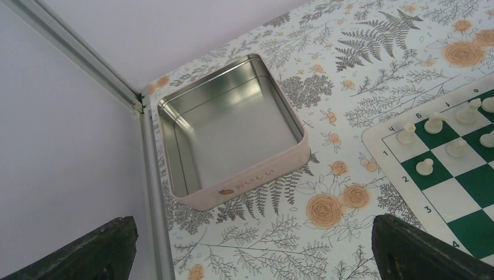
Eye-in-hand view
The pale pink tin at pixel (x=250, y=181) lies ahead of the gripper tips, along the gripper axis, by 19 centimetres.
